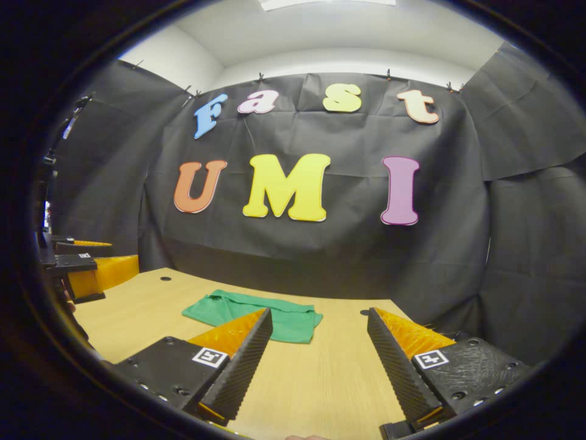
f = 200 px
1. How far is pixel (287, 135) located from pixel (406, 311) (inches)? Digits only.
40.2
2. In this image, is pixel (188, 143) over 20 inches away from the camera? Yes or no?
Yes.
3. What's the range from the camera to pixel (287, 135) (inches)? Digits only.
32.7
4. Depth reading at pixel (180, 123) (inches)? Digits only.
39.6
